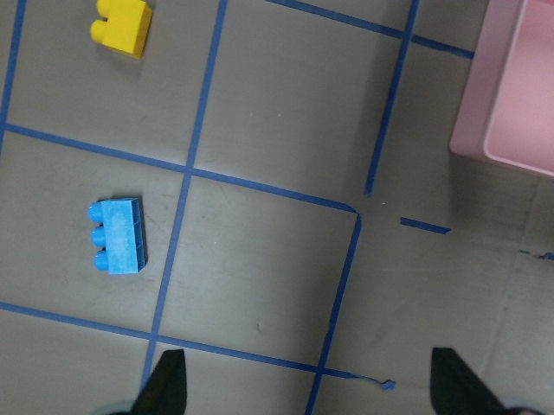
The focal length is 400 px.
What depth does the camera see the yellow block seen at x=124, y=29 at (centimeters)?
Maybe 47.4 cm.
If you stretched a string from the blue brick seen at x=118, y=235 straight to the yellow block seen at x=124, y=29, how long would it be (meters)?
Approximately 0.248 m.
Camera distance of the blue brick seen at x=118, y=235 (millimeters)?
505 mm from the camera.
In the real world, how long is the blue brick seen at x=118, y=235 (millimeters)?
Around 94 mm, longest side.
